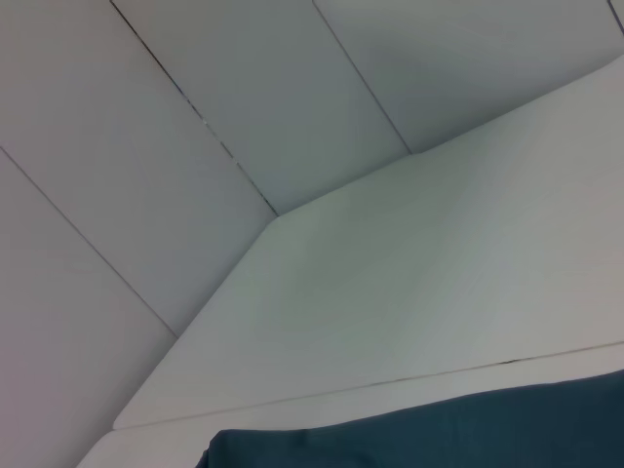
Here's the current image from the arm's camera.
the shirt at (439, 433) camera range - 47.3 cm
Euclidean distance point (319, 46) to the shirt at (439, 433) - 73.6 cm
greater camera distance (point (319, 46), point (200, 181)) - Point (200, 181)
point (257, 141) distance from lens - 122.1 cm
point (110, 128) depth - 110.0 cm
point (28, 55) or point (285, 331) farther away - Point (28, 55)
